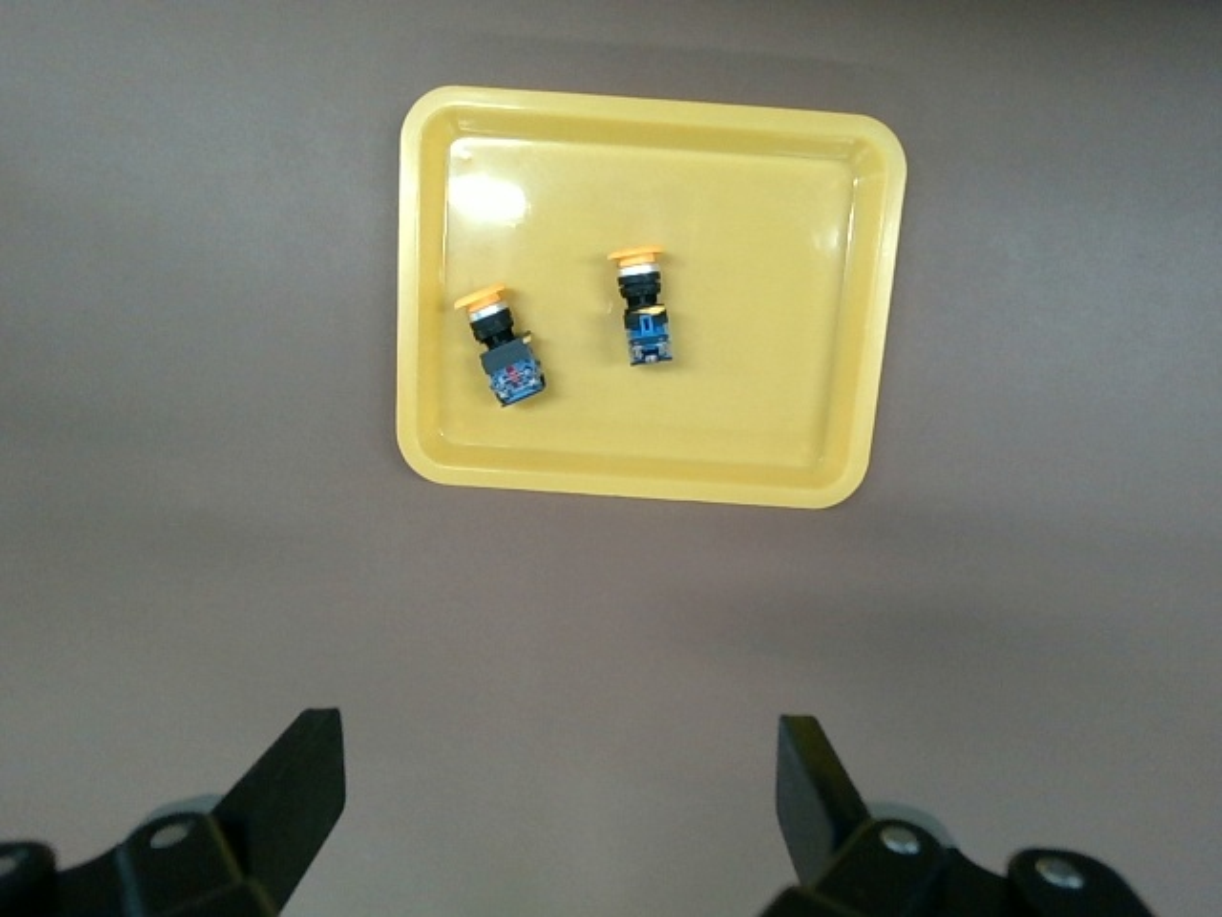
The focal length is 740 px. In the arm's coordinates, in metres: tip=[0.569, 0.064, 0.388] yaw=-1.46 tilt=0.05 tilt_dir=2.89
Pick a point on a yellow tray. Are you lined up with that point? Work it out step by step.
Yellow tray: pixel (770, 205)
Where the gripper would land: (605, 457)
Gap right in the picture ≈ 0.117 m
Gap up in the picture ≈ 0.176 m
Picture right, in the arm's axes = (cos(yaw), sin(yaw)) = (cos(-1.46), sin(-1.46)) = (0.111, -0.994)
Picture up, in the arm's axes = (-sin(yaw), cos(yaw)) = (0.994, 0.111)
Move = gap right × picture right + gap up × picture up = 0.117 × (0.111, -0.994) + 0.176 × (0.994, 0.111) = (0.188, -0.097) m
Target = tip + move = (0.569, 0.064) + (0.188, -0.097) = (0.757, -0.033) m
Distance to move = √(0.188² + (-0.097)²) = 0.212 m
Lined up (within 0.02 m)? 0.212 ≥ 0.02, so no
